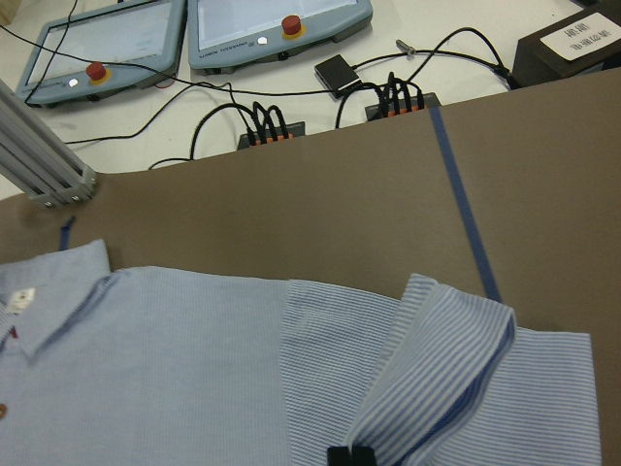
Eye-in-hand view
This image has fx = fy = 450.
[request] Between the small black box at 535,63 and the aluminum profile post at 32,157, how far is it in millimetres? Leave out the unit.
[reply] 551
